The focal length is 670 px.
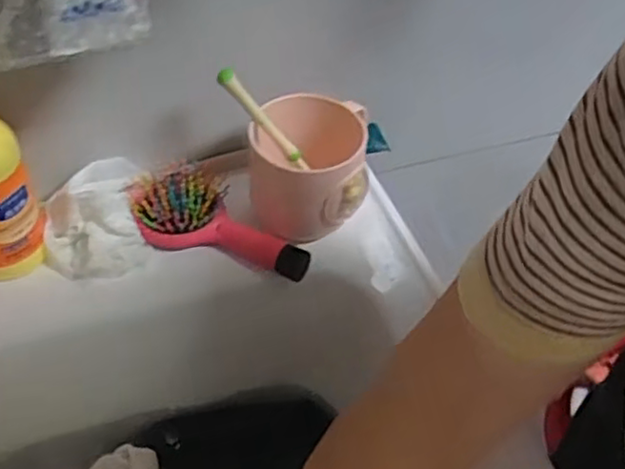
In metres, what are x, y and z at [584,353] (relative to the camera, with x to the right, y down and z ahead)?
(0.119, 0.052, 0.298)

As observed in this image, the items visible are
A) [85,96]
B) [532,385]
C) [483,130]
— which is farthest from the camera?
[483,130]

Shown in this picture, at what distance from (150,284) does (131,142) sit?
0.118 meters

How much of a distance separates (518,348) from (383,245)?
24.3 cm

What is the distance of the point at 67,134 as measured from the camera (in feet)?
1.636

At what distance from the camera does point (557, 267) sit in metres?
0.273

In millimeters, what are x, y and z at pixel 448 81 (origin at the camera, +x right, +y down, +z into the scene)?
(127, -143, 631)

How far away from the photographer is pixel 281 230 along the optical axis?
508mm

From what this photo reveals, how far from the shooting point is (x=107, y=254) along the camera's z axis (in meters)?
0.491

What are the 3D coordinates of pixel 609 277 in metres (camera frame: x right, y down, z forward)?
(0.115, 0.017, 0.263)

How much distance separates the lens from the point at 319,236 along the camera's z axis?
0.521 meters

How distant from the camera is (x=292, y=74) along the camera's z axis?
1.796 ft

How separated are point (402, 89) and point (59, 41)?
1.103ft

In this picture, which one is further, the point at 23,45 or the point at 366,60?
the point at 366,60

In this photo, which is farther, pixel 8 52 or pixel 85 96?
pixel 85 96

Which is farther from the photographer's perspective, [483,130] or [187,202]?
[483,130]

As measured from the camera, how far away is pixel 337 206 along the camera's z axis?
0.493 meters

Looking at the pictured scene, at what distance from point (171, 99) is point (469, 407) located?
1.055 feet

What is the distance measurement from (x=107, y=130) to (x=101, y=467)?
0.818 ft

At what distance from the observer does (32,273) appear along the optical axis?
1.597ft

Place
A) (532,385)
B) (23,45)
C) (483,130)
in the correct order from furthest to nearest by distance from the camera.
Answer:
1. (483,130)
2. (23,45)
3. (532,385)

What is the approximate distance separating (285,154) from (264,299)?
11.1cm

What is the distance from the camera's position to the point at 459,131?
678mm
